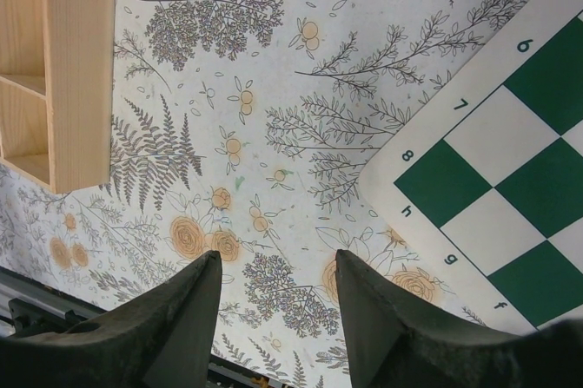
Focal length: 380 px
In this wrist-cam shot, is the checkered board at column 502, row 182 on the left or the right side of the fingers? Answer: right
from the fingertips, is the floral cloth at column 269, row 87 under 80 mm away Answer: No
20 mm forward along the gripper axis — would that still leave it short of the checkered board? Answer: Yes
